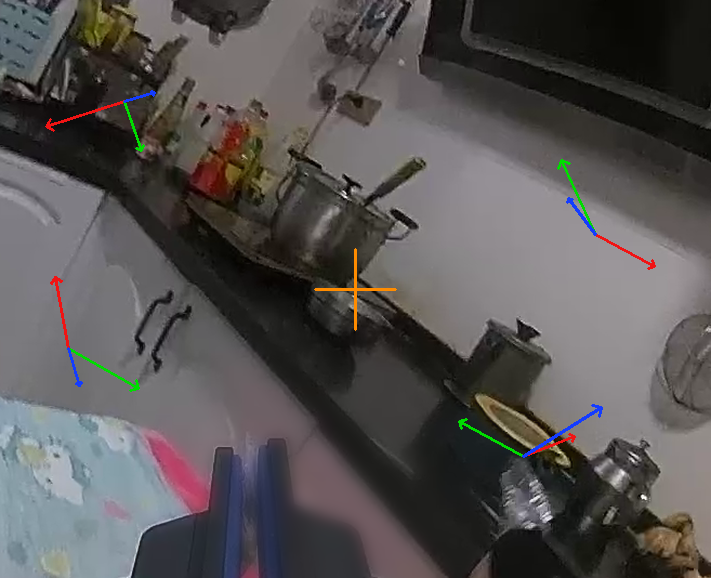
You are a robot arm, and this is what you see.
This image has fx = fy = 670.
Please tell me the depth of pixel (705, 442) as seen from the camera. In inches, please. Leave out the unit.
39.6

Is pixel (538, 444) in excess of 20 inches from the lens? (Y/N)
Y

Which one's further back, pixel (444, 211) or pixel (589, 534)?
pixel (444, 211)

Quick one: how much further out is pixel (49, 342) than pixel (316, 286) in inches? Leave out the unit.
12.9

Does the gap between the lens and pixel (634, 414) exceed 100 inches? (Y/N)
N

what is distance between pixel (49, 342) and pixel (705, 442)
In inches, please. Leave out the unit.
53.3

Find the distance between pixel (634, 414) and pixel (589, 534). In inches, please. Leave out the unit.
12.5

